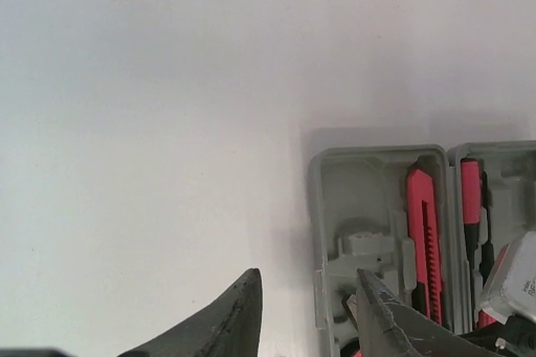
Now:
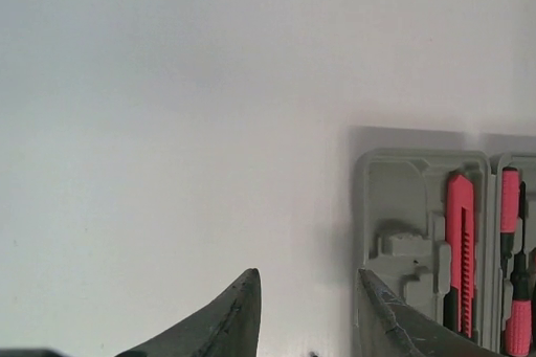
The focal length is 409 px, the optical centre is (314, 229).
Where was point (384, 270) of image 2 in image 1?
[347, 270]
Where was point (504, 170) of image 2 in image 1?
[462, 161]
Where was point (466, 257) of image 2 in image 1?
[431, 250]
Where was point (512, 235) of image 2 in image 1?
[477, 225]
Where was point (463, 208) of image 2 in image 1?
[423, 202]
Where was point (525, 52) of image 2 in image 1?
[476, 43]
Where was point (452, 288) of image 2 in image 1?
[419, 283]
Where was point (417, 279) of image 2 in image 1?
[381, 276]
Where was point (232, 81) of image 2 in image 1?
[174, 92]
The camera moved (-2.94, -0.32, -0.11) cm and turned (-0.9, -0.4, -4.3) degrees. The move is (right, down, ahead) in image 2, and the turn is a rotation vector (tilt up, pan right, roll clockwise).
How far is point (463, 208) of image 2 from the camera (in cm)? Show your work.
In image 1: (423, 202)
Lens distortion: small
Without the rotation = (423, 202) rotated by (0.9, 0.4, 4.3) degrees = (428, 204)
Parallax in x = 428 − 463 = -35 px
Pixels from centre = 428 − 314 = 114 px
Depth = (focal length × move right − pixels from centre × move ahead) ÷ parallax = (409 × (-2.94) − 114 × (-0.11)) ÷ (-35) = (-1202.46 − (-12.54)) ÷ (-35) = -1189.92 ÷ (-35) = 34.0 cm
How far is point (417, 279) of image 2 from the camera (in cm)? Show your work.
In image 1: (381, 276)
Lens distortion: small
Without the rotation = (381, 276) rotated by (0.9, 0.4, 4.3) degrees = (380, 275)
Parallax in x = 380 − 417 = -37 px
Pixels from centre = 380 − 314 = 66 px
Depth = (focal length × move right − pixels from centre × move ahead) ÷ parallax = (409 × (-2.94) − 66 × (-0.11)) ÷ (-37) = (-1202.46 − (-7.26)) ÷ (-37) = -1195.2 ÷ (-37) = 32.3 cm
